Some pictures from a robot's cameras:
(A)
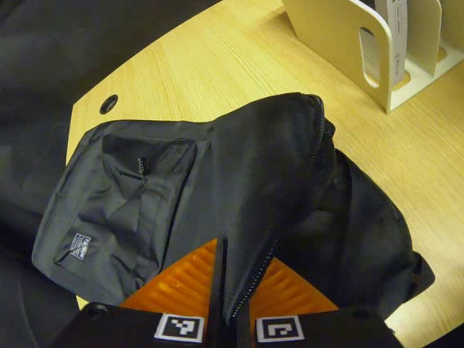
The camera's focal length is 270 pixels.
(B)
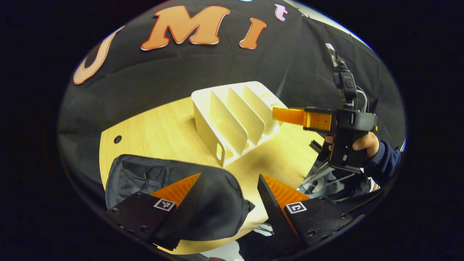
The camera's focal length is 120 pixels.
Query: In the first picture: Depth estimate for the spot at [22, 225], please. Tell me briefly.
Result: It's roughly 72.6 cm from the lens.
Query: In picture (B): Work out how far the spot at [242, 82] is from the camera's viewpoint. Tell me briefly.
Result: The camera is 73.7 cm from the spot at [242, 82].
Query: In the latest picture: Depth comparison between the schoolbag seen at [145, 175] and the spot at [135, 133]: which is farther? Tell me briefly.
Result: It's the spot at [135, 133].
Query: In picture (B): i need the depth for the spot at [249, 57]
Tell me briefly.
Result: Roughly 56.9 cm.
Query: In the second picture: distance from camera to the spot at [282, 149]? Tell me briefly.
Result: Maybe 43.3 cm.
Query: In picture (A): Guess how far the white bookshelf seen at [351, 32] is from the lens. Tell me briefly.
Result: 20.3 cm.
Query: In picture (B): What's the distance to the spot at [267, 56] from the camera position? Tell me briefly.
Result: About 56.7 cm from the camera.
